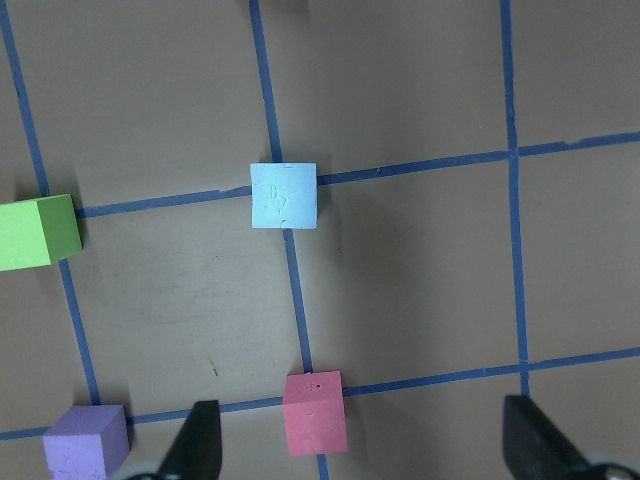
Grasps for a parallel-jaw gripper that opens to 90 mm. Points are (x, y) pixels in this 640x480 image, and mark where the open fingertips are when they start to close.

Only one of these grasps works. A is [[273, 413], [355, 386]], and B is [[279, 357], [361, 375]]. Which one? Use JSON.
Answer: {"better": "A", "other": "misses"}

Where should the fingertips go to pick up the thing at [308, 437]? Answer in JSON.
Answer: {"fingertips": [[277, 415], [353, 407]]}

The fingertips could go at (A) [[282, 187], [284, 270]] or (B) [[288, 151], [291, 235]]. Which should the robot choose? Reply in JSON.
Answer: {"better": "B", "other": "finger_hits_object"}

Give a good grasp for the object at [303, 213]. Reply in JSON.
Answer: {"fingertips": [[244, 194], [327, 194]]}

